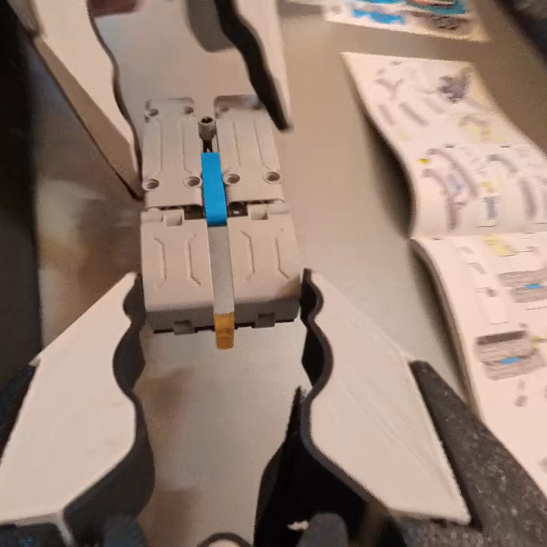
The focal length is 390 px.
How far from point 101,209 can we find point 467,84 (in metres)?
0.334

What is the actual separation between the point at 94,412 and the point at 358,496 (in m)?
0.051

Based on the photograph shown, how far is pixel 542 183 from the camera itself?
0.323 m

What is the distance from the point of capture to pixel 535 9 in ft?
1.444

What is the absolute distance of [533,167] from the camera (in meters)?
0.327

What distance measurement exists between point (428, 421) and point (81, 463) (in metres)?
0.066

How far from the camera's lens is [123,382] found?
0.277 ft

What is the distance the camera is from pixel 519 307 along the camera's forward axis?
0.272 meters

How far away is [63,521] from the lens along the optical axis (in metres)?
0.054

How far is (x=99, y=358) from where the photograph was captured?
0.086 metres

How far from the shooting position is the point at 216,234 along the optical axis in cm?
24.2

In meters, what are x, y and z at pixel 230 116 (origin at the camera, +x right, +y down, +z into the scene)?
(-0.022, -0.069, 0.185)

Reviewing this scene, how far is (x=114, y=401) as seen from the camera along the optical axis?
7.5cm

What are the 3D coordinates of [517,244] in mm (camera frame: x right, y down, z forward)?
(165, -17, 298)

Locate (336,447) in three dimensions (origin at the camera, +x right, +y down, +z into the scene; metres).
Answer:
(0.011, 0.032, 0.070)
